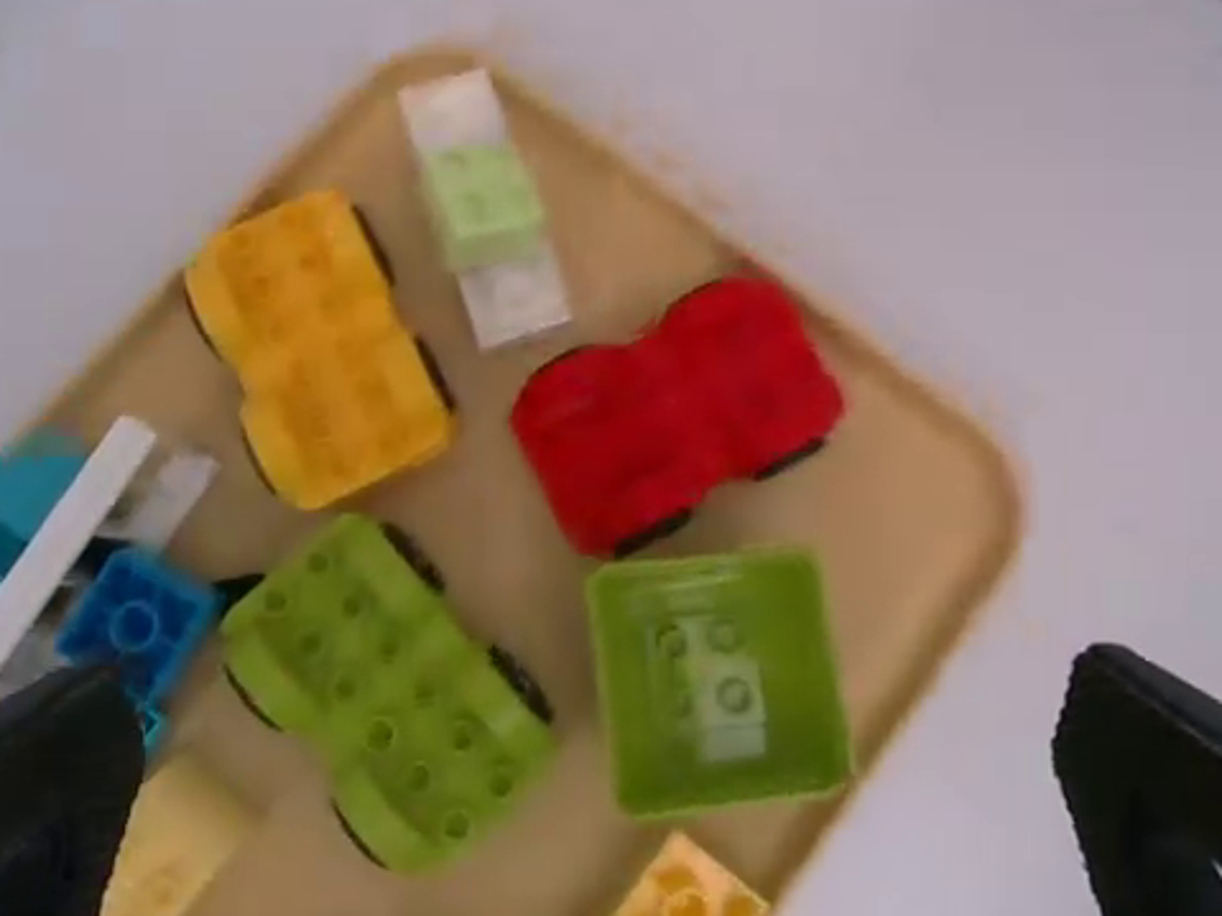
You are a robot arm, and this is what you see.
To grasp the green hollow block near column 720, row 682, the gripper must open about 0.07 metres.
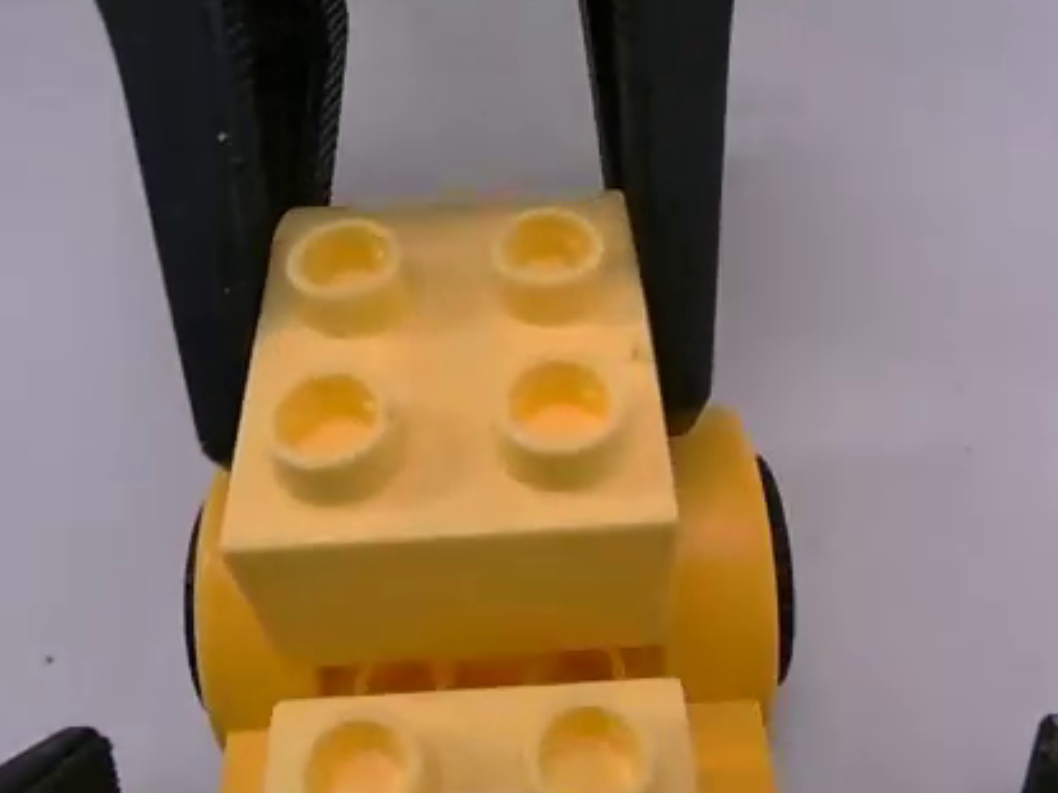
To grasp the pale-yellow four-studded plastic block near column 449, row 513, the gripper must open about 0.03 metres.
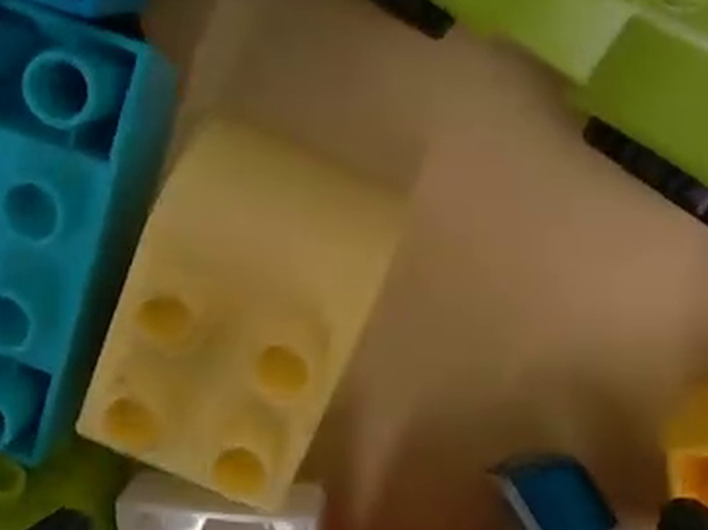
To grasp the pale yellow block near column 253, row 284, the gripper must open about 0.03 metres.
